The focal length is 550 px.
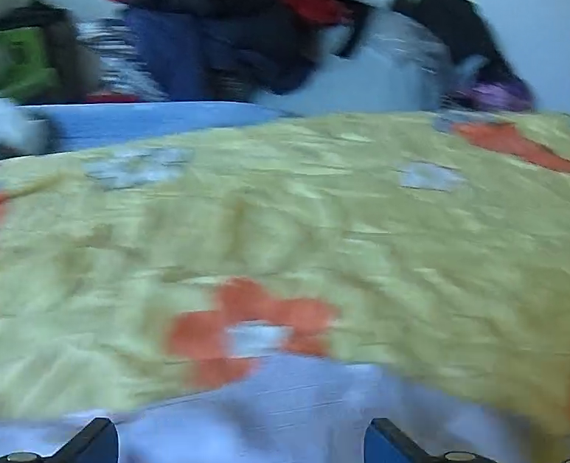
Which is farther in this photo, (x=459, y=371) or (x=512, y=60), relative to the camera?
(x=512, y=60)

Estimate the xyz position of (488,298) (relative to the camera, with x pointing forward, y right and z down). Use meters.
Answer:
(0.341, 0.133, 0.041)

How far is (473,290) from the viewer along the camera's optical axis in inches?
13.77

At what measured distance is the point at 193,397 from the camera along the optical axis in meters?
0.262

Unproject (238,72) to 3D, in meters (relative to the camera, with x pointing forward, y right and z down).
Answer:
(1.411, -0.117, -0.420)

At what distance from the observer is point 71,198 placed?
0.489m

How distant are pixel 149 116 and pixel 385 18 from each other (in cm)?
109.9

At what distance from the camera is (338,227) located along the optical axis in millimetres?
427

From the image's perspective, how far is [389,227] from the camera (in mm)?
424

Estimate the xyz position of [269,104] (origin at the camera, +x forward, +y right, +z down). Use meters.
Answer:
(1.525, -0.040, -0.358)

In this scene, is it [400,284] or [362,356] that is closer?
[362,356]

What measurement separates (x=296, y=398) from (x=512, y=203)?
0.303 metres

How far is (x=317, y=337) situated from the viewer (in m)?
0.308

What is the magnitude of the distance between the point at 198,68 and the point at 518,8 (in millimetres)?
1162

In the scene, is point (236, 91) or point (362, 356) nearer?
point (362, 356)

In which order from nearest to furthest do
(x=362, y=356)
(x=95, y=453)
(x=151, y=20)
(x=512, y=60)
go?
1. (x=95, y=453)
2. (x=362, y=356)
3. (x=151, y=20)
4. (x=512, y=60)

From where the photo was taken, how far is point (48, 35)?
2132 mm

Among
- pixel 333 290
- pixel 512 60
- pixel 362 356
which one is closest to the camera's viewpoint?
pixel 362 356

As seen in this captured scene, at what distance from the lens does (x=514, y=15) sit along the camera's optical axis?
1730 mm

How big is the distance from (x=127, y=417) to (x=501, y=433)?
17.5 centimetres

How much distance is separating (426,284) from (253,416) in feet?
0.520

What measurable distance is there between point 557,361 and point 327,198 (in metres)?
0.242

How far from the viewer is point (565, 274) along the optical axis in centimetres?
36.3
